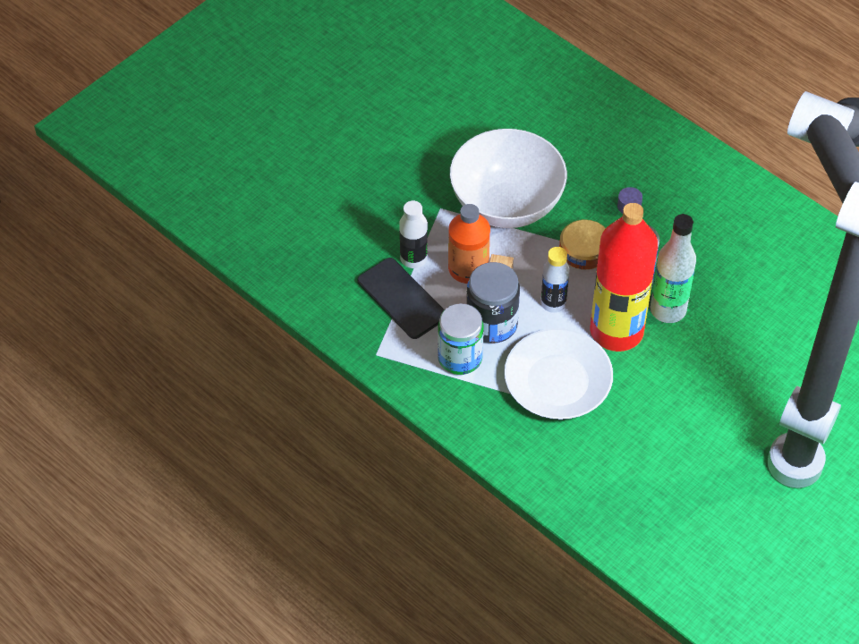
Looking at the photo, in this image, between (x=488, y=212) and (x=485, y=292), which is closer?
(x=485, y=292)

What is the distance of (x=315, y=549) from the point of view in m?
3.543

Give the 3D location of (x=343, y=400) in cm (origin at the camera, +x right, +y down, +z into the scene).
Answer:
(-17.4, 15.8, 373.7)

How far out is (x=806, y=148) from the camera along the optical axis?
4.111 metres

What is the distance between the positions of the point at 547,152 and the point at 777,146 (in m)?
1.112

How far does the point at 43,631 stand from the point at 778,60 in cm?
208.7

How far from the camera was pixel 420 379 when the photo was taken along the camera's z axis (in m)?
2.972

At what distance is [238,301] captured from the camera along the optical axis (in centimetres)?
387.7

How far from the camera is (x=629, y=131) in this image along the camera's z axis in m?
3.270

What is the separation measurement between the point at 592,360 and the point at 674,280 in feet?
0.600

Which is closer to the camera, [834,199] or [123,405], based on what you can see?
[123,405]

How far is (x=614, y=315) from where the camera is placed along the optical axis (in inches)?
115.06

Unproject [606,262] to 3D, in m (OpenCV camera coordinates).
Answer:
(0.270, -0.091, 2.834)

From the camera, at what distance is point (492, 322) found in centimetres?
295.6

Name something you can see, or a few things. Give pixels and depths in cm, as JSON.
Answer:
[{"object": "bottle", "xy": [624, 281], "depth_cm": 284.5}]

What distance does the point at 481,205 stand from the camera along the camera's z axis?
316.8cm

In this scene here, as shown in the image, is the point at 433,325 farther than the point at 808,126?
Yes

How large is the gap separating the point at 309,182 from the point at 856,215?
3.775 ft
